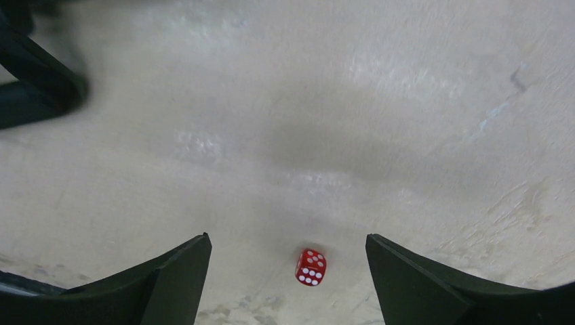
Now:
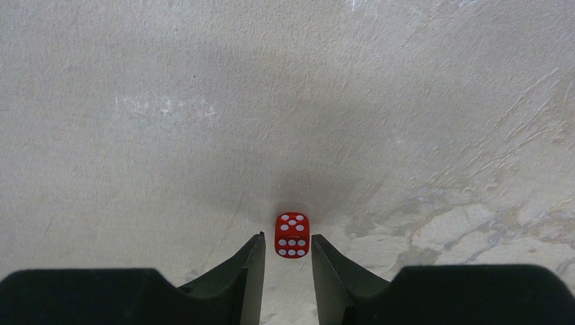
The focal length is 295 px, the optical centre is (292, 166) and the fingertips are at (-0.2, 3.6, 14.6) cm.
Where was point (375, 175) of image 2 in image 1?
[400, 238]
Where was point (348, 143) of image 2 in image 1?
[383, 214]
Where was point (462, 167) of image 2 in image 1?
[462, 239]
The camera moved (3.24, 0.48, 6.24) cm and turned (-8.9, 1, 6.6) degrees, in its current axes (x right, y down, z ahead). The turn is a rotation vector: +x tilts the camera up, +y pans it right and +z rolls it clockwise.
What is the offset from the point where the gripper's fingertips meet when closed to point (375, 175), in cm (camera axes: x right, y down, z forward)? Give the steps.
In image 1: (400, 238)
Lens distortion: small
Corrected for the turn = (400, 238) rotated by (8.9, -1, -6.6) degrees = (397, 179)
Disparity in x = 397 - 375 = 22 px
Pixels from centre = 397 - 292 = 105 px
Depth = (focal length × move right - pixels from centre × move ahead) / disparity = (295 × 3.24 - 105 × 6.24) / 22 = (955.8 - 655.2) / 22 = 300.6 / 22 = 13.7 cm
Right of the camera = (x - centre x) × depth / focal length = (375 - 292) × 13.7 / 295 = 3.9 cm
Down from the camera = (y - centre y) × depth / focal length = (175 - 166) × 13.7 / 295 = 0.4 cm
Offset = (right, down, depth) - fingertips = (3.9, 0.4, 13.7) - (-0.2, 3.6, 14.6) = (4.1, -3.2, -0.9) cm
Would closing now pinch that exact spot? no
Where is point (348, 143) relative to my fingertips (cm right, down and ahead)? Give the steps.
In image 1: (383, 214)
Lens distortion: small
Corrected for the turn = (383, 214) rotated by (8.9, -1, -6.6) degrees = (379, 157)
Disparity in x = 379 - 348 = 31 px
Pixels from centre = 379 - 292 = 87 px
Depth = (focal length × move right - pixels from centre × move ahead) / disparity = (295 × 3.24 - 87 × 6.24) / 31 = (955.8 - 542.88) / 31 = 412.92 / 31 = 13.3 cm
Right of the camera = (x - centre x) × depth / focal length = (348 - 292) × 13.3 / 295 = 2.5 cm
Down from the camera = (y - centre y) × depth / focal length = (143 - 166) × 13.3 / 295 = -1.0 cm
Offset = (right, down, depth) - fingertips = (2.5, -1.0, 13.3) - (-0.2, 3.6, 14.6) = (2.7, -4.6, -1.3) cm
Would closing now pinch that exact spot? no
